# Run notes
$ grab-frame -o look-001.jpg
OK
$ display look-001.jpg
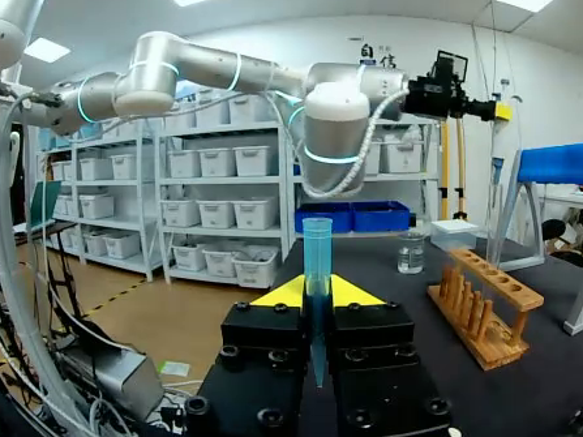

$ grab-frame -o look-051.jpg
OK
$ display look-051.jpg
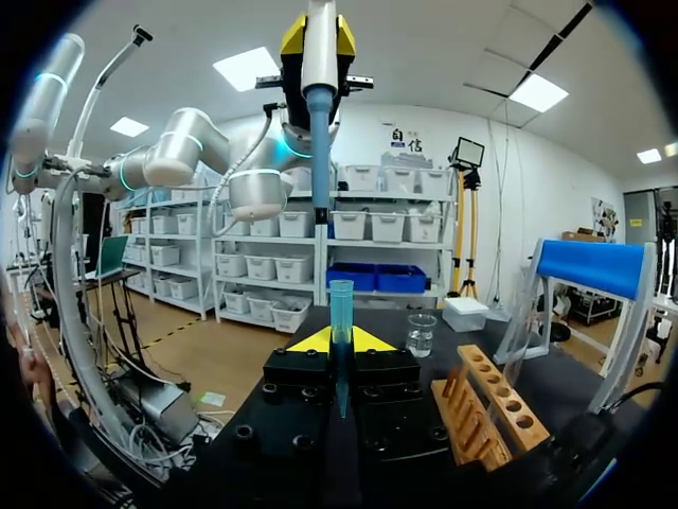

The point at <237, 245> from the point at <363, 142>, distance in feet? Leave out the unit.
6.4
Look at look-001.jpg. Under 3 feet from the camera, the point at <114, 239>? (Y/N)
N.
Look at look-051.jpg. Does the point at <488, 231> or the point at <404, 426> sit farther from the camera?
point at <488, 231>
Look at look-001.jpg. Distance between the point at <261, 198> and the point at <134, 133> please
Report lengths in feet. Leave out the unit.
4.5
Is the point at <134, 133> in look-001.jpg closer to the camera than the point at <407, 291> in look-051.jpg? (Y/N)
N.
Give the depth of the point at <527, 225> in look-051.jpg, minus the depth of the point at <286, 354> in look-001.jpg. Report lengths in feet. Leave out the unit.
6.8
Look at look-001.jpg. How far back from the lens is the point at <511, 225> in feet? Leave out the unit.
7.4
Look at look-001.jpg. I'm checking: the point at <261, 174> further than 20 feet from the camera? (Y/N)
N.
